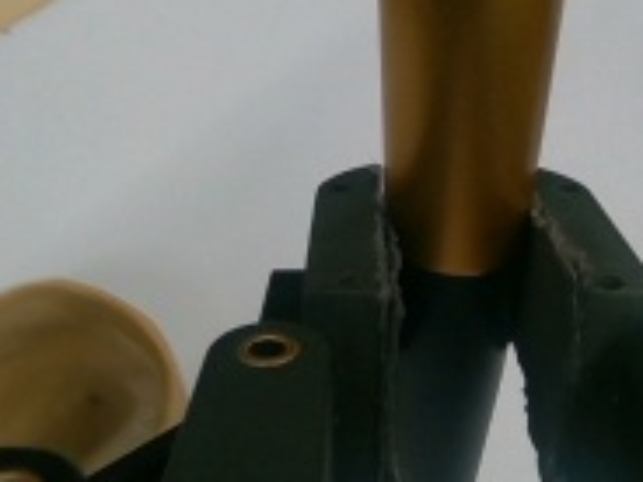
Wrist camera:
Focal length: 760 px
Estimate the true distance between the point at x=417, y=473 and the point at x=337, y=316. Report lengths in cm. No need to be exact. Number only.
4
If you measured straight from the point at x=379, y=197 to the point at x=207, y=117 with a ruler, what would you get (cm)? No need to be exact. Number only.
25
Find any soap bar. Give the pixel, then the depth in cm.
No soap bar in view.
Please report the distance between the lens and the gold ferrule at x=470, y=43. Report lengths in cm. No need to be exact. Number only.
7
